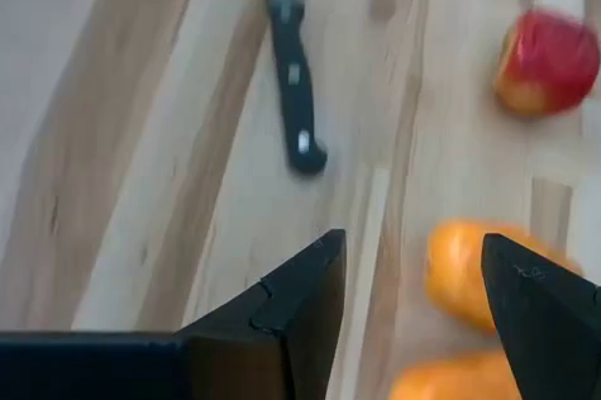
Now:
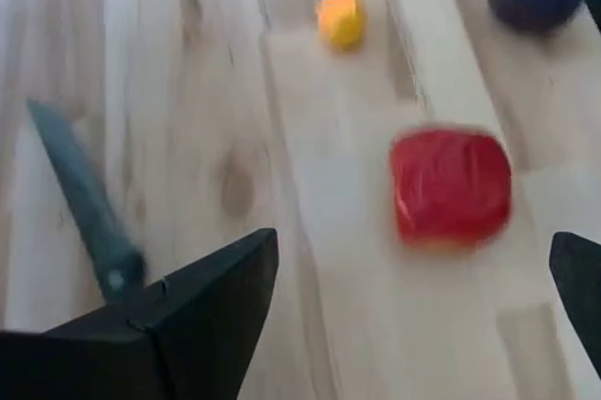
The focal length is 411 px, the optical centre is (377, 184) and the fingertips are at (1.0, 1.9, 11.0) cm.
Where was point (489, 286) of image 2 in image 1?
[534, 155]
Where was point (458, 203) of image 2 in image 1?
[560, 66]
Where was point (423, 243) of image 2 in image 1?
[515, 89]
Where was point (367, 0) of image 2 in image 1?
out of view
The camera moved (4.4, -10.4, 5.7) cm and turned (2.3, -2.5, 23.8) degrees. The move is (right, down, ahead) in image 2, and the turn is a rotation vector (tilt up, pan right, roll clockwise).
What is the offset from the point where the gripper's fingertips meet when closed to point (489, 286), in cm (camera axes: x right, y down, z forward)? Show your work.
In image 1: (534, 155)
Lens distortion: small
With the camera's turn undone = (534, 155) rotated by (-2.3, 2.5, -23.8) degrees = (531, 105)
Shift in y = 105 - 286 = -181 px
Pixels from centre = 105 - 184 = -79 px
Depth = (focal length * move down - pixels from centre * move ahead) / shift = (411 * (-10.4) - (-79) * 5.7) / (-181) = (-4274.4 - (-450.3)) / (-181) = -3824.1 / (-181) = 21.1 cm
Right of the camera = (x - centre x) * depth / focal length = (489 - 377) * 21.1 / 411 = 5.7 cm
Down from the camera = (y - centre y) * depth / focal length = (286 - 184) * 21.1 / 411 = 5.2 cm
From the fingertips = (right, down, depth) - fingertips = (5.7, 5.2, 21.1) - (1.0, 1.9, 11.0) = (4.7, 3.3, 10.1) cm
Would closing now pinch that exact spot? no
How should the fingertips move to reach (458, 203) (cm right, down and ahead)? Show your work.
In image 1: (560, 66)
Lens distortion: small
With the camera's turn undone = (560, 66) rotated by (-2.3, 2.5, -23.8) degrees = (518, 14)
Shift in y = 14 - 203 = -189 px
Pixels from centre = 14 - 184 = -170 px
Depth = (focal length * move down - pixels from centre * move ahead) / shift = (411 * (-10.4) - (-170) * 5.7) / (-189) = (-4274.4 - (-969)) / (-189) = -3305.4 / (-189) = 17.5 cm
Right of the camera = (x - centre x) * depth / focal length = (458 - 377) * 17.5 / 411 = 3.4 cm
Down from the camera = (y - centre y) * depth / focal length = (203 - 184) * 17.5 / 411 = 0.8 cm
From the fingertips = (right, down, depth) - fingertips = (3.4, 0.8, 17.5) - (1.0, 1.9, 11.0) = (2.4, -1.1, 6.5) cm
Would closing now pinch that exact spot? no
